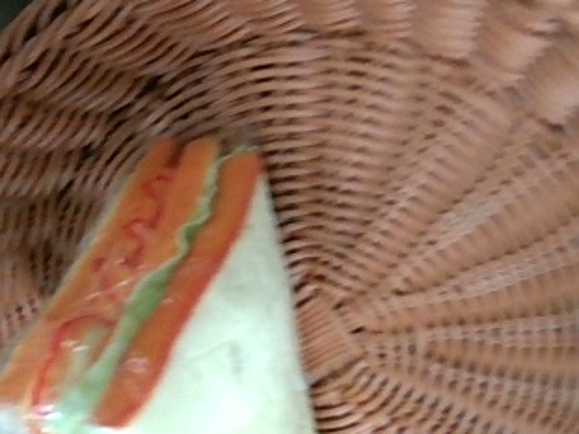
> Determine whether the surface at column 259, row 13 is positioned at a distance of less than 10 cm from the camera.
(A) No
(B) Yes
(A)
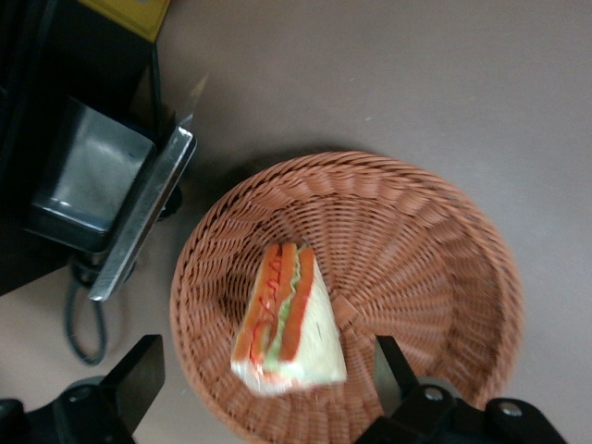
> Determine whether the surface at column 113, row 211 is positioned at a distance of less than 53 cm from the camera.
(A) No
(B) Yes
(B)
